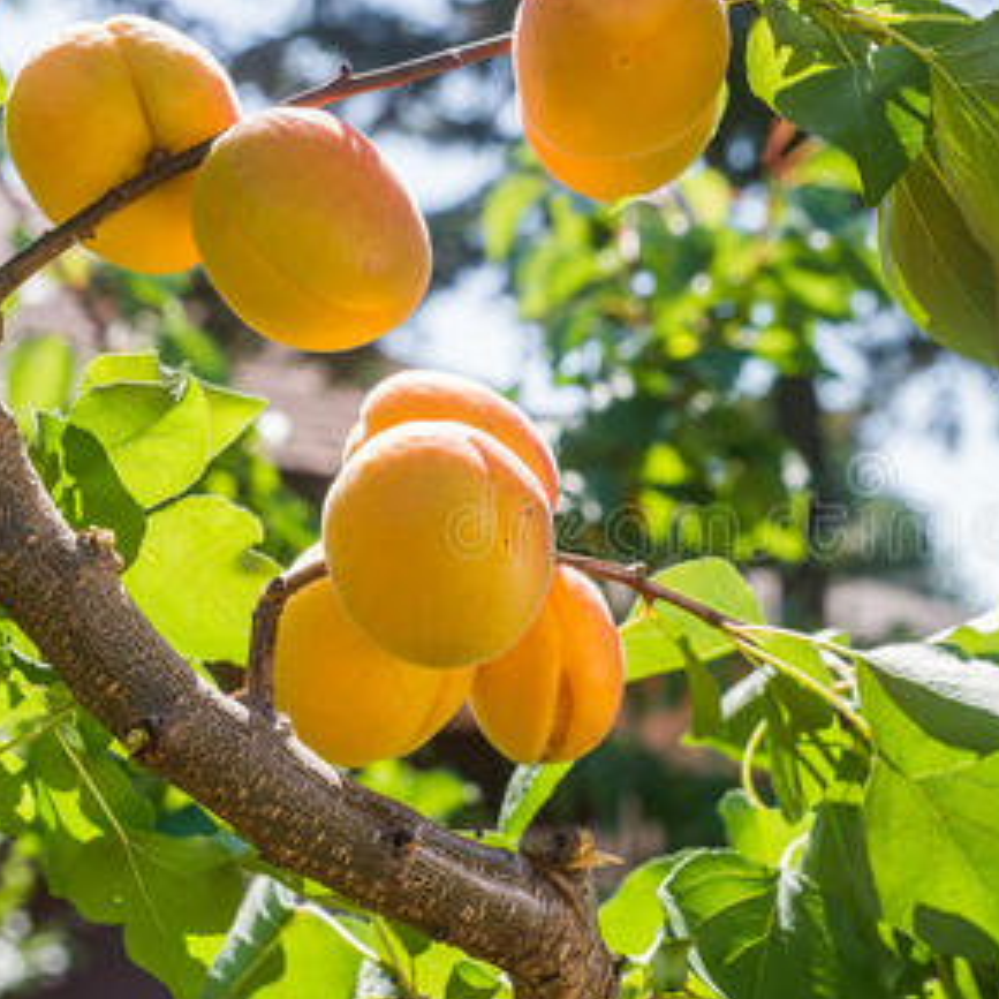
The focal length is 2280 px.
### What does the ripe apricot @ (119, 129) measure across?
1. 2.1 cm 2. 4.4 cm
2

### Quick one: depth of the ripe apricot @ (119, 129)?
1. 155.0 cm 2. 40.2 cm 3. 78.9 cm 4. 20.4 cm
2

